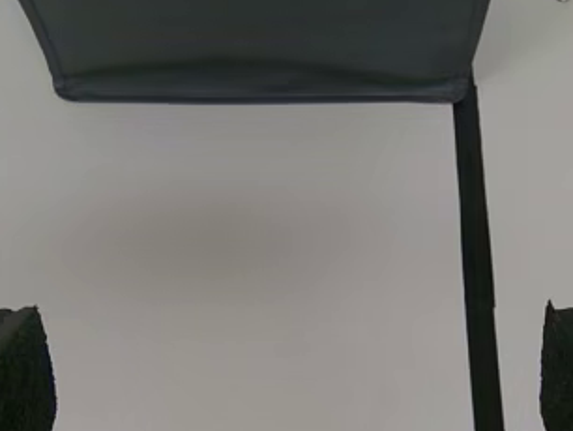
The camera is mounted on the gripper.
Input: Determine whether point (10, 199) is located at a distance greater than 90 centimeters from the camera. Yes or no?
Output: No
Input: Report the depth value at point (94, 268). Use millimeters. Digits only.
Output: 484
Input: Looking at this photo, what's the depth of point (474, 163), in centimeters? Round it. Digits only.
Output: 52
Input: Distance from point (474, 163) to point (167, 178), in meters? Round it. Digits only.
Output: 0.21
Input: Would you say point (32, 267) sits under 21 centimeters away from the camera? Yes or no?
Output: No
